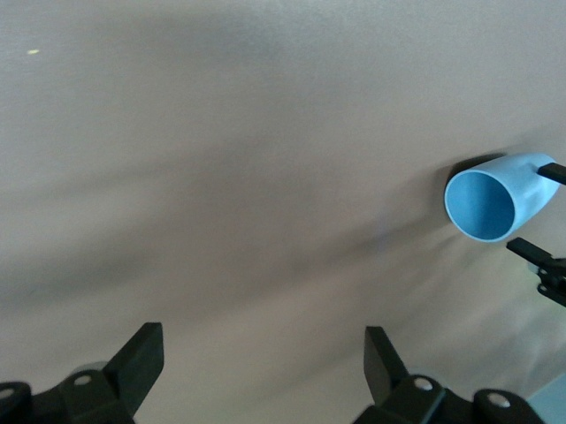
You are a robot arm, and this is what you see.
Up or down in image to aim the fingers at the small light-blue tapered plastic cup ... up
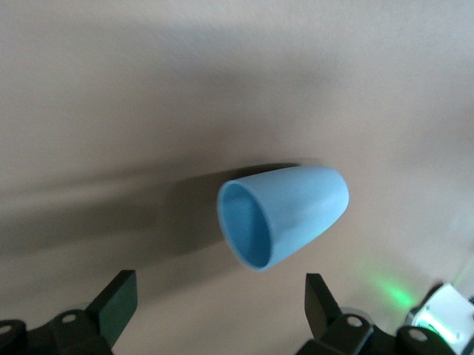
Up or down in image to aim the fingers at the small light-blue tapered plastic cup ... up
